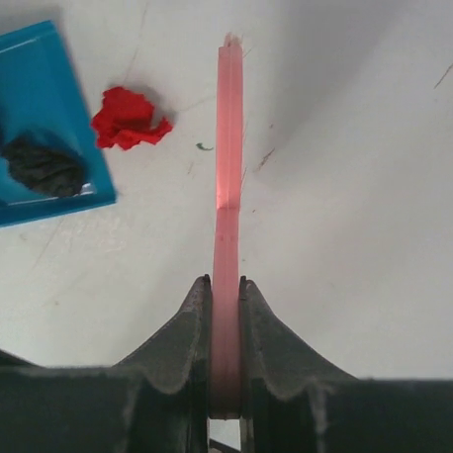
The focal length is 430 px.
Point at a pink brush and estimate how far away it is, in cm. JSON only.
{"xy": [226, 383], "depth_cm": 10.0}
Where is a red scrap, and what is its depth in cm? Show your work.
Pixel: (121, 123)
Opposite edges: (99, 111), (160, 138)
Span in pixels = sqrt((160 - 99)**2 + (138 - 111)**2) = 67 px
Real span ~ 4.4 cm
Depth = focal length * real span / span in pixels = 430 * 4.4 / 67 = 28.2 cm
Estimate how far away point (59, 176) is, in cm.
30.7
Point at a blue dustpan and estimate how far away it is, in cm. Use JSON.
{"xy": [10, 69], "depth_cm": 28.5}
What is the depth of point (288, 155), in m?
0.32
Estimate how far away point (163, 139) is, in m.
0.31
